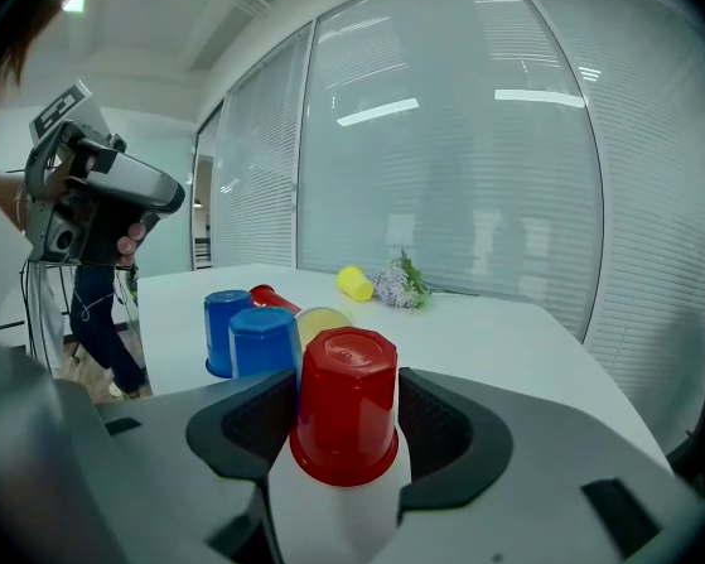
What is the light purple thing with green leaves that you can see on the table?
It is a bunch of flowers.
Determine whether point (477, 372) is positioned at a distance of less than 440 mm from the camera. Yes or no?
yes
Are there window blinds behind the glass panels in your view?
Yes, there are.
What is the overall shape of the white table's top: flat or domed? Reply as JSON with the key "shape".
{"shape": "flat"}
